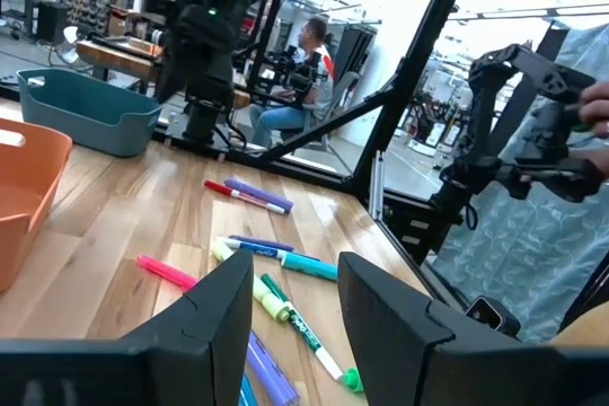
### How far is it from the fingertips to the yellow marker located at [275, 306]? In meters, please. Format: JSON
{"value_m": 0.260}

### How far does the TCP still need to travel forward to reach the level of the purple marker located at [279, 387]? In meters, please. Format: JSON
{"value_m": 0.116}

### Tell me whether the purple marker located at [279, 387] is above or below the gripper axis in the wrist view, and how far. In meters, please. Format: JSON Use signs: + is down.
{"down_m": 0.167}

